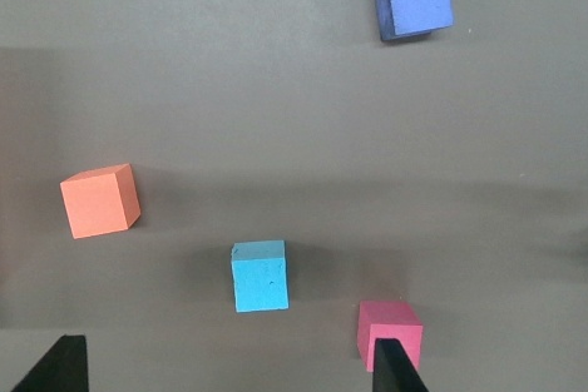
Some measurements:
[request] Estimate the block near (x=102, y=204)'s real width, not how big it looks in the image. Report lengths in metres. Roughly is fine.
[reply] 0.08
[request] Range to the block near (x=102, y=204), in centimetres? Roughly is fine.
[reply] 51
